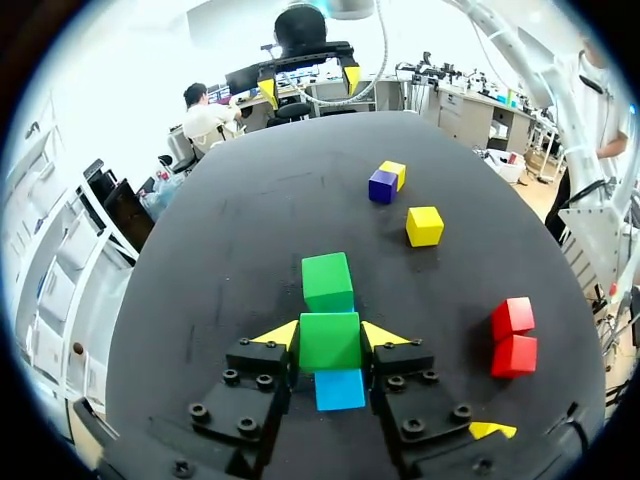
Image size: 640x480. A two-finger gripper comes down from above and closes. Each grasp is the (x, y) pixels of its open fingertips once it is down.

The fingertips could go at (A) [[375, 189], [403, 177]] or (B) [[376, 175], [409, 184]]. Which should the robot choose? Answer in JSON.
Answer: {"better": "B", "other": "finger_hits_object"}

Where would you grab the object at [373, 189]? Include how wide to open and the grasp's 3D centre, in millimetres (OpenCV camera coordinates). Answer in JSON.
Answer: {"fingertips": [[370, 174], [406, 204]], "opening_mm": 85, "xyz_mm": [78, -78, 274]}

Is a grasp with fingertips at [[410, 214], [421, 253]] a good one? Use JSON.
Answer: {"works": true}

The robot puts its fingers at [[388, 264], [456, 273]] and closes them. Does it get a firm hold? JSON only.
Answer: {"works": false, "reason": "misses"}

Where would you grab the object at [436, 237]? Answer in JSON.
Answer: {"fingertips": [[392, 229], [450, 239]]}

